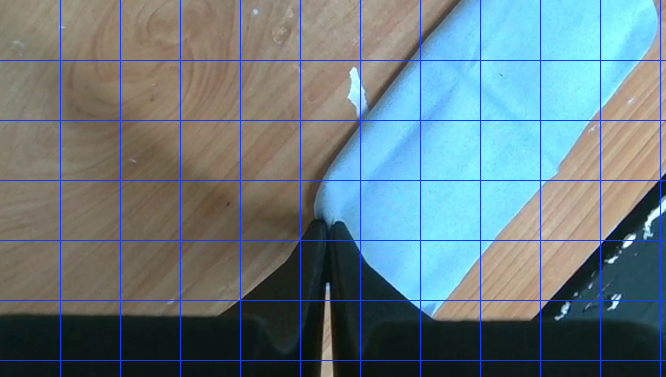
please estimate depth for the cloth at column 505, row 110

about 15.7 cm

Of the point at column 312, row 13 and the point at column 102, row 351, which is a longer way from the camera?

the point at column 312, row 13

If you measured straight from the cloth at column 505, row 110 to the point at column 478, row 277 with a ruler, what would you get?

about 6.1 cm

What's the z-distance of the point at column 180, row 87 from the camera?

about 12.5 cm

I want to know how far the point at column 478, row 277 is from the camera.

about 18.3 cm

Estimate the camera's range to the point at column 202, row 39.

about 12.3 cm

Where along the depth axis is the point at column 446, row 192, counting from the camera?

about 16.1 cm

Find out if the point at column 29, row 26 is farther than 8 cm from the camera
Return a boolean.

true

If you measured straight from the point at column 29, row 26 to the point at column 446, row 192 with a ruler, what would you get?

about 12.0 cm

